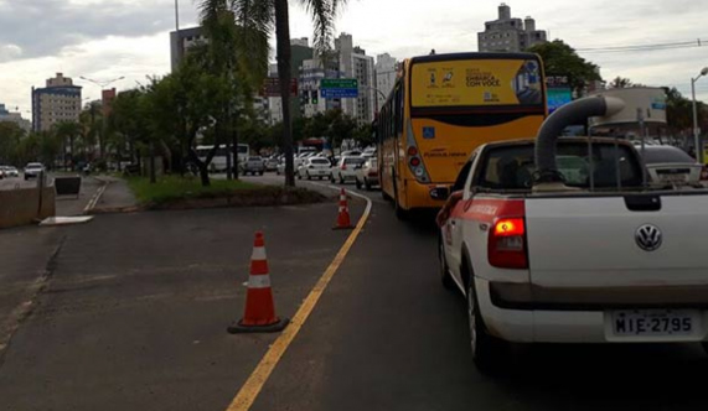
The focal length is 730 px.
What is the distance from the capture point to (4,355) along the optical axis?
6.18m

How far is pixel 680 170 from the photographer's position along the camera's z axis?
47.1 feet

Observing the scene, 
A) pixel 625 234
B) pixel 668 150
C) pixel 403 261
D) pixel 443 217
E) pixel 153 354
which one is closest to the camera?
pixel 625 234

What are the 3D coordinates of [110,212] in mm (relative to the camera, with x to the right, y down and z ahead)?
(-6971, 195, 21096)

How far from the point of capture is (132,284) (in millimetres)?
9360

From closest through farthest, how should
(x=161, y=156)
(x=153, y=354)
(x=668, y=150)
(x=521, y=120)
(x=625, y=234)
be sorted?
(x=625, y=234) < (x=153, y=354) < (x=521, y=120) < (x=668, y=150) < (x=161, y=156)

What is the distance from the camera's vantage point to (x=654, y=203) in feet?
13.8

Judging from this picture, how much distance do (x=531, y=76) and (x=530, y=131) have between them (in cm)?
111

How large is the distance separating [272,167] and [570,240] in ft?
220

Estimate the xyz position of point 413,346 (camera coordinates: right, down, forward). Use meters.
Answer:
(0.48, 1.14, 5.91)

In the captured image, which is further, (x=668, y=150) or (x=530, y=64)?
(x=668, y=150)

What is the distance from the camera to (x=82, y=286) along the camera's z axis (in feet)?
30.6

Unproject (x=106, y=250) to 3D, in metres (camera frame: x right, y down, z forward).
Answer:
(-4.32, 0.79, 12.82)

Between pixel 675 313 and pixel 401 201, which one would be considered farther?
pixel 401 201

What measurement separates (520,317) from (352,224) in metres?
11.5

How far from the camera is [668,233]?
417 cm

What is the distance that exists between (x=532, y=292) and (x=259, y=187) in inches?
762

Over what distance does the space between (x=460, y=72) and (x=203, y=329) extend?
854 centimetres

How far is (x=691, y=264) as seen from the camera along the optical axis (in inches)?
164

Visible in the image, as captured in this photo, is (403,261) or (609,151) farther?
(403,261)

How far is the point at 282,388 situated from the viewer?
16.4 ft

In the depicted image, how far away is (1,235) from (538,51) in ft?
142

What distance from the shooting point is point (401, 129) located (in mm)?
14405
